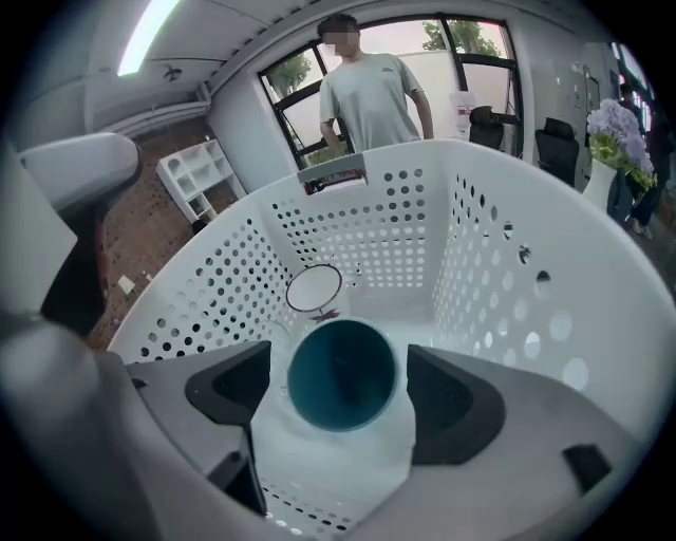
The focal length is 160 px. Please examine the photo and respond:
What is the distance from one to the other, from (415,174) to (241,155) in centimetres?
310.7

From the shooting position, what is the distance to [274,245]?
0.729 ft

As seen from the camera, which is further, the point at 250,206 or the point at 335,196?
the point at 250,206

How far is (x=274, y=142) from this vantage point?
6.324 feet

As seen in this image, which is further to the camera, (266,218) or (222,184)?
(222,184)

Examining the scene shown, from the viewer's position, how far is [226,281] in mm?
156

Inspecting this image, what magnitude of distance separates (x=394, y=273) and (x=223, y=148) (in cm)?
337.5

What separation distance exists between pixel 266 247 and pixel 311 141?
282.2cm

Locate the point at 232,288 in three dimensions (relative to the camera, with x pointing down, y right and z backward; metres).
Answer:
(0.024, -0.118, -0.160)

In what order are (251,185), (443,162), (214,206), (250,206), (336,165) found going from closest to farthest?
(443,162), (336,165), (250,206), (214,206), (251,185)

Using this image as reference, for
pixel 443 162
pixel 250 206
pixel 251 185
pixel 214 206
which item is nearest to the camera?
pixel 443 162

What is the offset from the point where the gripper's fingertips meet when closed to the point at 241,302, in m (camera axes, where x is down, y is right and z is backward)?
(-0.011, -0.110, -0.067)

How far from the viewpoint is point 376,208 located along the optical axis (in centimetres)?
14.2

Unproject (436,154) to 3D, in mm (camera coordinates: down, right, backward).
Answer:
(-103, 90, -114)

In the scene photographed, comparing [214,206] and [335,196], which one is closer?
[335,196]

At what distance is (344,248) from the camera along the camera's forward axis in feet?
0.56

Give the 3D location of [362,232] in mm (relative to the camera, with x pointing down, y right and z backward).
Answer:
(-35, 25, -155)

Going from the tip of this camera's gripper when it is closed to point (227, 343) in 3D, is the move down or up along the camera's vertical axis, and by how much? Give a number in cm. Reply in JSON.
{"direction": "down", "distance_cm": 3.8}

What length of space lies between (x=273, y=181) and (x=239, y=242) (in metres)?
2.81

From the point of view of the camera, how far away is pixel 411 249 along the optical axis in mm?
151

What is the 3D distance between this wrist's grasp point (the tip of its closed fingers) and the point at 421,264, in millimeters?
120

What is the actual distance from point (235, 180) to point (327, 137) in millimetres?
2262

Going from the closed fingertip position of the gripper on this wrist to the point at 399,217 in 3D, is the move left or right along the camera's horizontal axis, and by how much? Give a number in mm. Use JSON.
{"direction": "right", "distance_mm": 65}

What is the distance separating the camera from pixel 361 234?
0.16 metres

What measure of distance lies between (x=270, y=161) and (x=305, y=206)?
8.995 ft

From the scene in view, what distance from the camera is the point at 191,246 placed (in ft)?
0.44

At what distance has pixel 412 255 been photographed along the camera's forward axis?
6.03 inches
